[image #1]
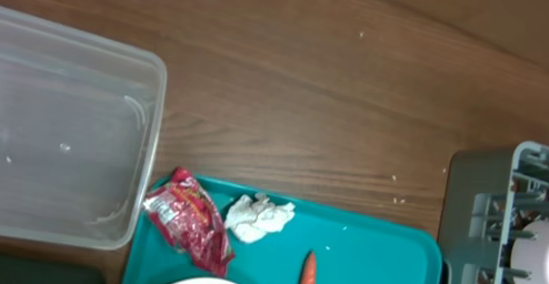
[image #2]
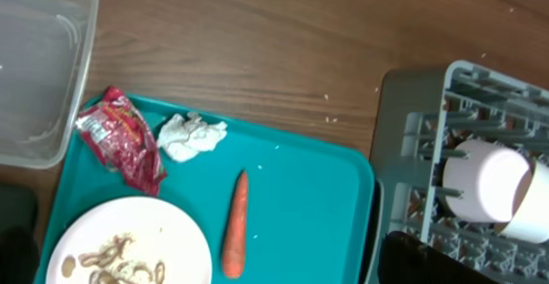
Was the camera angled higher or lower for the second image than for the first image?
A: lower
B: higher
A
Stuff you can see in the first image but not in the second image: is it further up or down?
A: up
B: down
A
